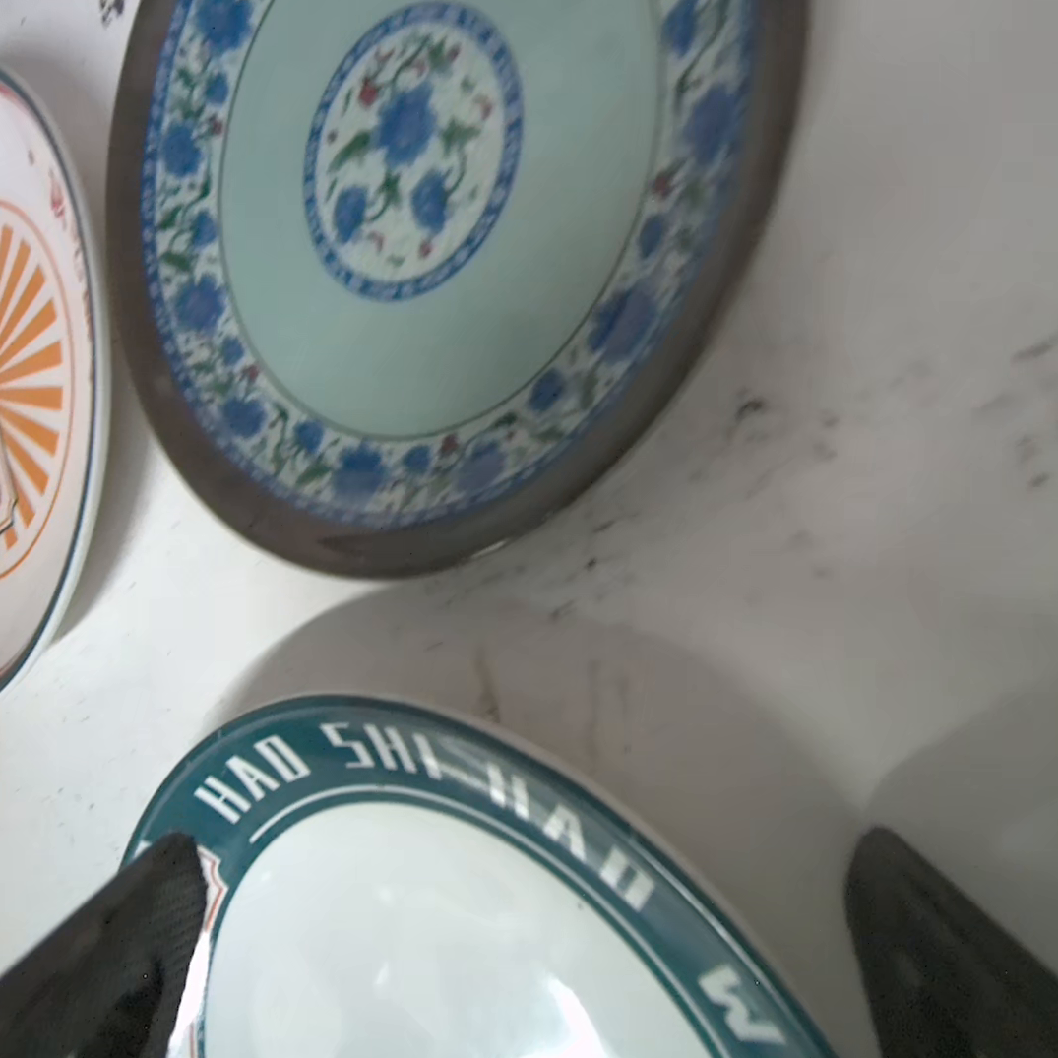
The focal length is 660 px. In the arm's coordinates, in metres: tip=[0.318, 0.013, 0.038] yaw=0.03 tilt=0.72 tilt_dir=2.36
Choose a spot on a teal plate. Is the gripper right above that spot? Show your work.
Teal plate: at (453, 212)
Going straight down, the gripper lands at: (565, 822)
Error right in the picture: about -0.028 m
Error up in the picture: about 0.102 m
Picture right, in the arm's axes = (cos(yaw), sin(yaw)) = (cos(0.03), sin(0.03)) = (1.000, 0.030)
Picture up, in the arm's axes = (-sin(yaw), cos(yaw)) = (-0.030, 1.000)
Move = error right * picture right + error up * picture up = -0.028 * (1.000, 0.030) + 0.102 * (-0.030, 1.000) = (-0.031, 0.101) m
Target = tip + move = (0.318, 0.013) + (-0.031, 0.101) = (0.287, 0.114) m
Distance to move = sqrt((-0.031)^2 + 0.101^2) = 0.106 m
Lined up (within 0.02 m)? 0.106 >= 0.02, so no
